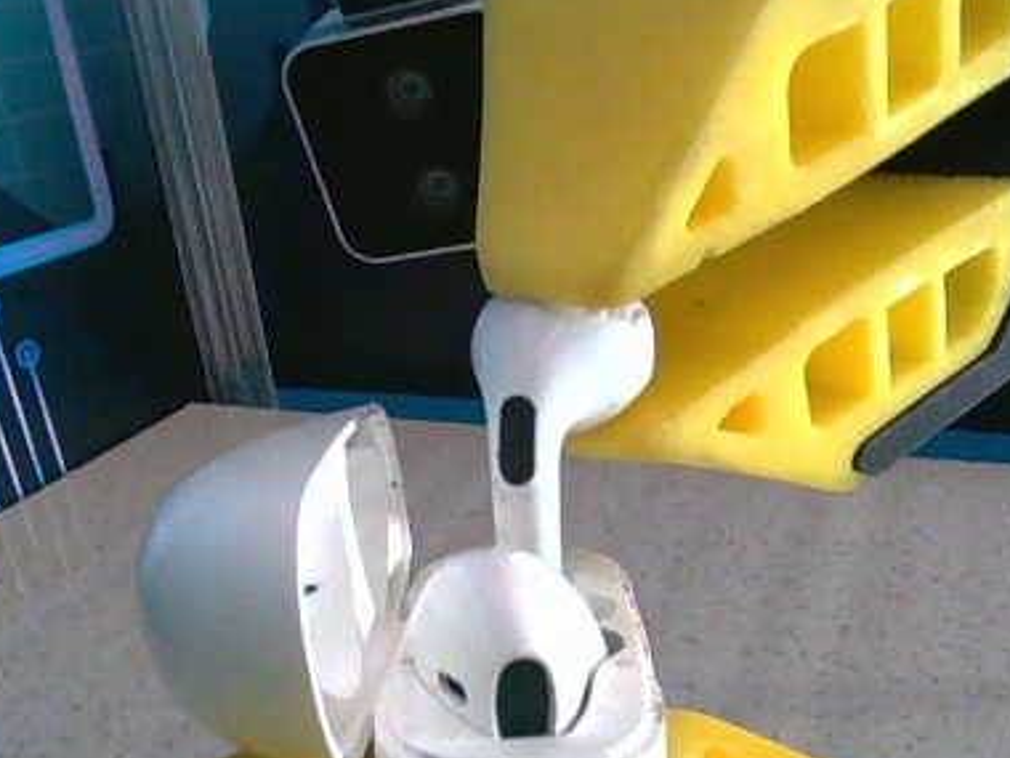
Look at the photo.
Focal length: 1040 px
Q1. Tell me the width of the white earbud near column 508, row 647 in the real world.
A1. 1.3 centimetres

